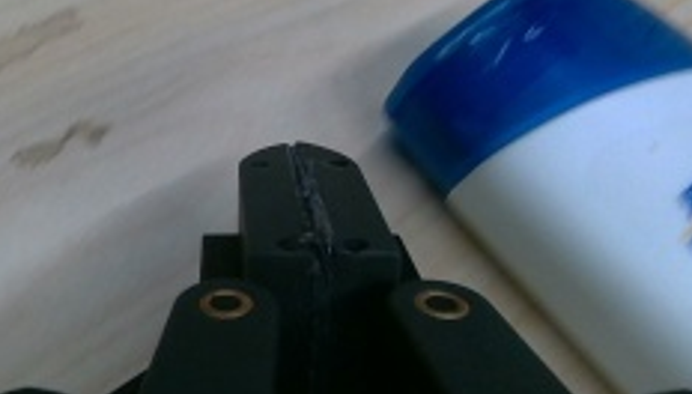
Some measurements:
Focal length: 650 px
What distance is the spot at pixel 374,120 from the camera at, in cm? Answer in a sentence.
It's 13.7 cm away.
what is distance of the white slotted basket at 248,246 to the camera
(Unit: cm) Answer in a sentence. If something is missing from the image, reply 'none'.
none
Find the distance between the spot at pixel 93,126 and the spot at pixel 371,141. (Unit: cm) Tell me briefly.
About 5.6 cm.
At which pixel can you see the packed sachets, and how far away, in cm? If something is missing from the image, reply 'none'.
none
